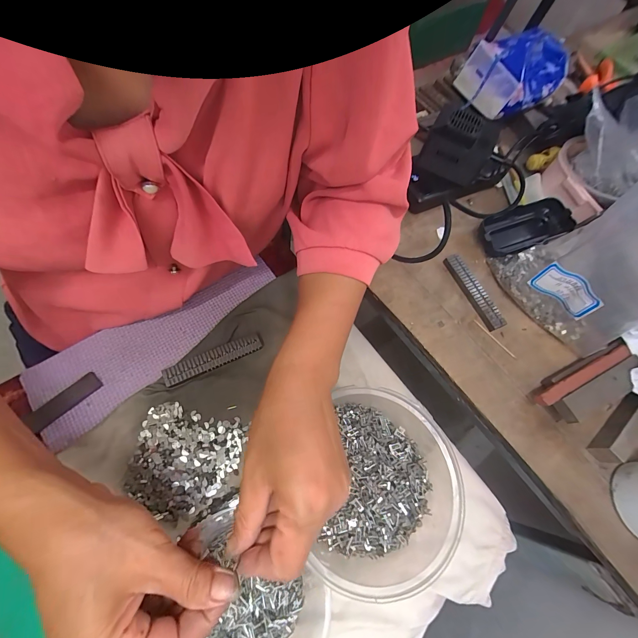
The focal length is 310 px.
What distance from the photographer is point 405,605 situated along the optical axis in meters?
0.26

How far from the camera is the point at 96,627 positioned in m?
0.15

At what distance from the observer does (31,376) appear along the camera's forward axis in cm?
30.1

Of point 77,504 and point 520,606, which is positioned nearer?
point 77,504

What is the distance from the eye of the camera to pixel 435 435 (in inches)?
10.16

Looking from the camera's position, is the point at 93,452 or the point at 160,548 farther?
the point at 93,452

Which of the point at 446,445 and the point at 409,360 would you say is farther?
the point at 409,360

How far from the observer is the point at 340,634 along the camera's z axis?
0.816 feet

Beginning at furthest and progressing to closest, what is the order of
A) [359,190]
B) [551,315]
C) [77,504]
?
[551,315] → [359,190] → [77,504]

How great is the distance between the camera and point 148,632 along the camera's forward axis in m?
0.16

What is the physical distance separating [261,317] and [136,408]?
0.487ft

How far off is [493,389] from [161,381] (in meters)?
0.34

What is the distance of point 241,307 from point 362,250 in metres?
0.17

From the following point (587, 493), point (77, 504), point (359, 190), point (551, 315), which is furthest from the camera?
point (551, 315)

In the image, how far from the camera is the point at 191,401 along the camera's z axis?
12.05 inches

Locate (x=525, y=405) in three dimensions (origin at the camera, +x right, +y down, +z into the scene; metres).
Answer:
(0.212, 0.089, 0.317)

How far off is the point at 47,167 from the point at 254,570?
0.25 m

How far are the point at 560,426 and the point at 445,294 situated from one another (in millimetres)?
174

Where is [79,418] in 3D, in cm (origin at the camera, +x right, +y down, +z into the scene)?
(-22.6, 9.4, 29.2)

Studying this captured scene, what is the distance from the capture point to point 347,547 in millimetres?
240

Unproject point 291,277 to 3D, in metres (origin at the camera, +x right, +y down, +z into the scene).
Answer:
(-0.033, -0.049, 0.370)

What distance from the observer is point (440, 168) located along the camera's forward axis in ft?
1.24

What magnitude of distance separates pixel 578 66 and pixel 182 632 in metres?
0.90
